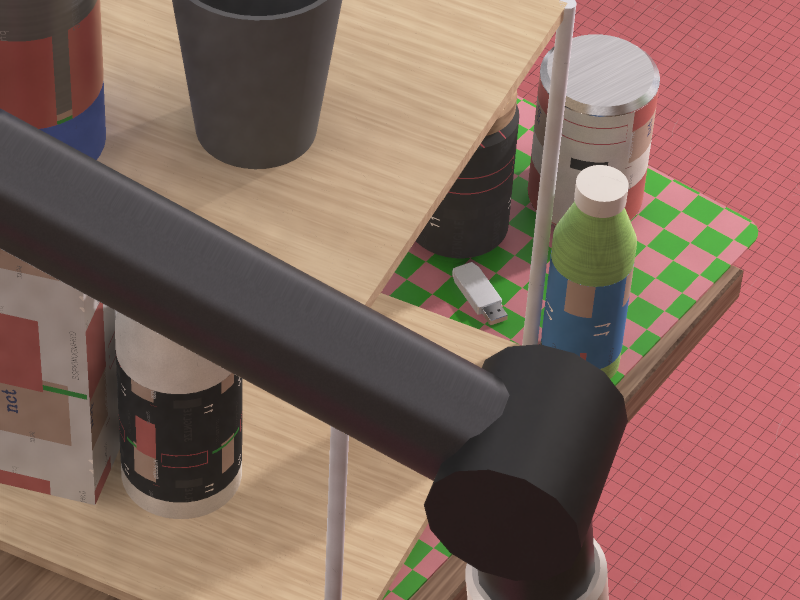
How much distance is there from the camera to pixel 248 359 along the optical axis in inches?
45.89

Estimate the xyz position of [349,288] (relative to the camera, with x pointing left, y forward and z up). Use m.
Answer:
(0.024, 1.377, 0.006)

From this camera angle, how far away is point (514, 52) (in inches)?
59.02

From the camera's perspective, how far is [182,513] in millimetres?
1622

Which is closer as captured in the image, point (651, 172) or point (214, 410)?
point (214, 410)

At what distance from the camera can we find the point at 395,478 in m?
1.653

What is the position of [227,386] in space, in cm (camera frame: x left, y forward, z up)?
(9.5, 156.3, -4.7)

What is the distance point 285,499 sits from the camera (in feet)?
5.377

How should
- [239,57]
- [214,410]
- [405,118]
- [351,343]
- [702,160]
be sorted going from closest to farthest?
[351,343]
[239,57]
[405,118]
[214,410]
[702,160]

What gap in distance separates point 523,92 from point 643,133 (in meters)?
1.126

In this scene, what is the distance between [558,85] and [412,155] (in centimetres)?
15.4

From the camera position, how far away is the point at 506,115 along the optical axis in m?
1.711

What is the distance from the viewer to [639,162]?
5.827 feet

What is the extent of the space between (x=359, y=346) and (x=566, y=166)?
62.3cm

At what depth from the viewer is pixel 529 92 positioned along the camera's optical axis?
2.878m

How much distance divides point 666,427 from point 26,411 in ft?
3.583

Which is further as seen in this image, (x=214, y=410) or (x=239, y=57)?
(x=214, y=410)
